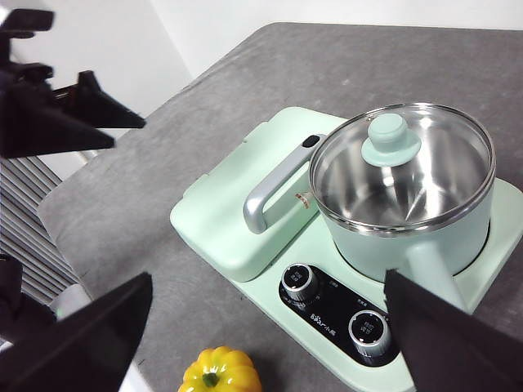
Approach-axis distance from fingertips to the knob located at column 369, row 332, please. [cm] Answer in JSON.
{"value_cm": 14.2}

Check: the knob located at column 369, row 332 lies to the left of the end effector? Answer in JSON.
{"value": false}

